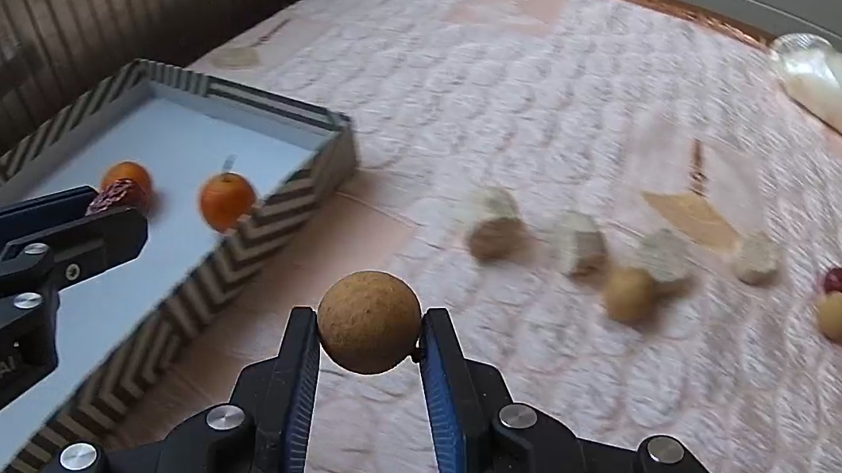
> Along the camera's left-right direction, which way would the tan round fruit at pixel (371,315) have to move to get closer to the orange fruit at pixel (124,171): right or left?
Left.
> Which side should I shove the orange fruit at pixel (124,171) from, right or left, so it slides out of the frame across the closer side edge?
Right.
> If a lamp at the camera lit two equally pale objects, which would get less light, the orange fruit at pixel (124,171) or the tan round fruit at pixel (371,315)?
The orange fruit.
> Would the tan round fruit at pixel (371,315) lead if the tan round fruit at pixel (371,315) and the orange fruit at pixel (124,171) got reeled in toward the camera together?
Yes.
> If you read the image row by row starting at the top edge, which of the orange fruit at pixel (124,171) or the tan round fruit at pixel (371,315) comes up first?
The orange fruit.
